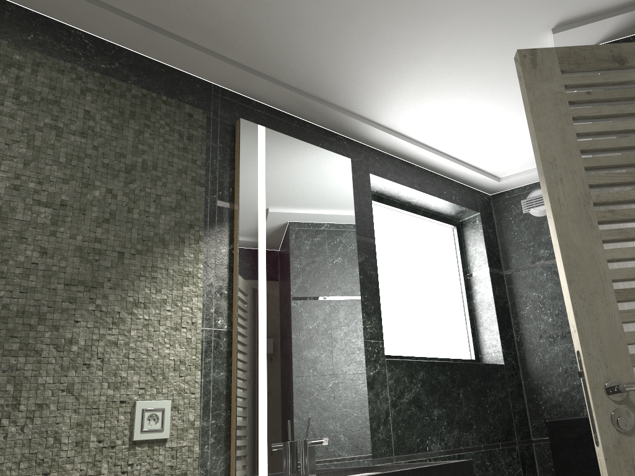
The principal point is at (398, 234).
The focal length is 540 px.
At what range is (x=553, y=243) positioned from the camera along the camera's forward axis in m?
1.76

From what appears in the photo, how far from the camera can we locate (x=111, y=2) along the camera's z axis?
6.89 feet

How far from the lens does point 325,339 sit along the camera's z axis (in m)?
2.49

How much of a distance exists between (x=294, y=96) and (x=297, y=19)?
1.64 ft

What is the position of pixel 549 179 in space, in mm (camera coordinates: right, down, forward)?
(498, -181, 1794)

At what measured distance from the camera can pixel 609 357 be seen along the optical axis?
159 centimetres

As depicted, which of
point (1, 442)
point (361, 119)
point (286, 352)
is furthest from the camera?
point (361, 119)

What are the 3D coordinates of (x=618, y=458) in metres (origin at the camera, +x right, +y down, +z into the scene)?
(0.60, 0.62, 1.49)

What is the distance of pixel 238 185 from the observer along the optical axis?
2.43 meters

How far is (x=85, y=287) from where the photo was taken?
1.88m

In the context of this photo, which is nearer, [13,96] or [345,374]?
[13,96]

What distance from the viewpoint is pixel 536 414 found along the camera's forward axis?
11.4ft

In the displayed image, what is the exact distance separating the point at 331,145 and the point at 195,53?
87cm

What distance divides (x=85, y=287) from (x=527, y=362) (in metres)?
2.68

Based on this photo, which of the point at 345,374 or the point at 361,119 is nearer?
the point at 345,374

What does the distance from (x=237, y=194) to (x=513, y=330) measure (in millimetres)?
2144

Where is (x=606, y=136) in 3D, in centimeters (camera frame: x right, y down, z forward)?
(72, -34, 188)

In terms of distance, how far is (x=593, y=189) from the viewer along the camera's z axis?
181cm

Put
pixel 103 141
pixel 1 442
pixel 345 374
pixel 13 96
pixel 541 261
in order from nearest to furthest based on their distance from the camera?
1. pixel 1 442
2. pixel 13 96
3. pixel 103 141
4. pixel 345 374
5. pixel 541 261

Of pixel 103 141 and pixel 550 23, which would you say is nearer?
pixel 103 141

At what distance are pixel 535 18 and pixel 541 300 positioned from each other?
76.0 inches

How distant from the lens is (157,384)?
6.39 ft

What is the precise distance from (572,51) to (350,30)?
95 centimetres
